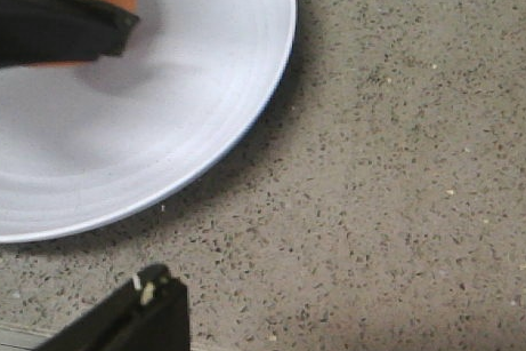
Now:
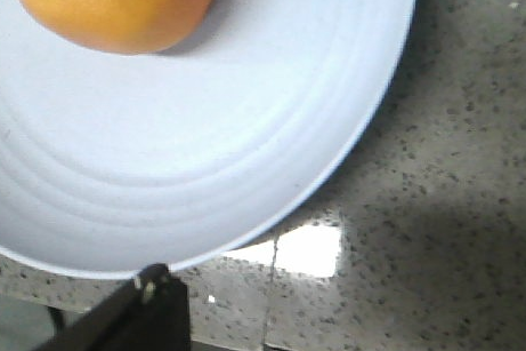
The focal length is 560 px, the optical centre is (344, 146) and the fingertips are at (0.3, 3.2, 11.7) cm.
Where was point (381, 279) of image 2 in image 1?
[239, 274]
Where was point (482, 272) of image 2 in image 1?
[322, 267]
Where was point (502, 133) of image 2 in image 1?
[345, 166]
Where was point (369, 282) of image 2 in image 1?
[228, 277]
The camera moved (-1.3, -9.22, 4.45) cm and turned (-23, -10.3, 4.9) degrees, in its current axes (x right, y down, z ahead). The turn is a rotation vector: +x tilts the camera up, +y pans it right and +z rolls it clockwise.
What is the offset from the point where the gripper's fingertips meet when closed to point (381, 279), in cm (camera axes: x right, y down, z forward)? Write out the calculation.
Same point in image 1: (239, 274)
Lens distortion: small
Without the rotation = (239, 274) rotated by (23, 10.3, -4.9) degrees = (344, 49)
Shift in y = 49 − 279 = -230 px
Pixels from centre = 49 − 146 = -97 px
Depth = (focal length × move down − pixels from centre × move ahead) ÷ shift = (560 × (-9.22) − (-97) × 4.45) ÷ (-230) = (-5163.2 − (-431.65)) ÷ (-230) = -4731.55 ÷ (-230) = 20.6 cm
Right of the camera = (x − centre x) × depth ÷ focal length = (381 − 344) × 20.6 ÷ 560 = 1.4 cm
Down from the camera = (y − centre y) × depth ÷ focal length = (279 − 146) × 20.6 ÷ 560 = 4.9 cm
Offset = (right, down, depth) − fingertips = (1.4, 4.9, 20.6) − (0.3, 3.2, 11.7) = (1.1, 1.7, 8.9) cm
Between the fingers? no
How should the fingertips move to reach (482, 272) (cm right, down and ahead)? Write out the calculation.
Same point in image 1: (322, 267)
Lens distortion: small
Without the rotation = (322, 267) rotated by (23, 10.3, -4.9) degrees = (425, 36)
Shift in y = 36 − 272 = -236 px
Pixels from centre = 36 − 146 = -110 px
Depth = (focal length × move down − pixels from centre × move ahead) ÷ shift = (560 × (-9.22) − (-110) × 4.45) ÷ (-236) = (-5163.2 − (-489.5)) ÷ (-236) = -4673.7 ÷ (-236) = 19.8 cm
Right of the camera = (x − centre x) × depth ÷ focal length = (482 − 344) × 19.8 ÷ 560 = 4.9 cm
Down from the camera = (y − centre y) × depth ÷ focal length = (272 − 146) × 19.8 ÷ 560 = 4.5 cm
Offset = (right, down, depth) − fingertips = (4.9, 4.5, 19.8) − (0.3, 3.2, 11.7) = (4.6, 1.3, 8.1) cm
Between the fingers? no
